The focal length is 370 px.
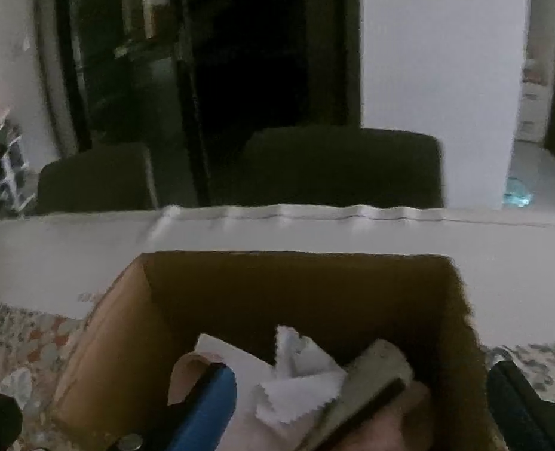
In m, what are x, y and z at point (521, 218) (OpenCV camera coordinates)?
(0.399, -0.020, 0.513)

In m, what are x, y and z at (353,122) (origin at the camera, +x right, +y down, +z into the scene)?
(0.273, -0.393, 1.340)

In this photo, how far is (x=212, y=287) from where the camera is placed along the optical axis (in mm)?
271

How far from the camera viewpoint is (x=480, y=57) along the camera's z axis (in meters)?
1.085

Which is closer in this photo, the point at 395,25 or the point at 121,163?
the point at 121,163

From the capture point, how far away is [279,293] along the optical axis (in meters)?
0.260

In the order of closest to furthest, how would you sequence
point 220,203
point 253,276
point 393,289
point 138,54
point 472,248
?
point 393,289 → point 253,276 → point 472,248 → point 138,54 → point 220,203

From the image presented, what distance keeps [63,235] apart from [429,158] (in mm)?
731

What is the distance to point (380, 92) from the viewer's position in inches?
49.47

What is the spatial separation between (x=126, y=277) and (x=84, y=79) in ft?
6.000

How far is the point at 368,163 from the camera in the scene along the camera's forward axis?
23.88 inches

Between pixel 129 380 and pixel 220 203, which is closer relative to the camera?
pixel 129 380

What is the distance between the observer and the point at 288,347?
0.228 metres

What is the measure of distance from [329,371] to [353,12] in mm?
1253

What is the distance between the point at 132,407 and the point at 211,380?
18.9cm

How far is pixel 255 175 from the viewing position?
0.671 meters

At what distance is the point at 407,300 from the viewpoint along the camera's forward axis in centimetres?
23.8

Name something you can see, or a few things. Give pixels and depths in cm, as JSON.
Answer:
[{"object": "cardboard box", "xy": [290, 307], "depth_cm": 26.6}, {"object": "white cloth", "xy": [301, 379], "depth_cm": 22.1}]
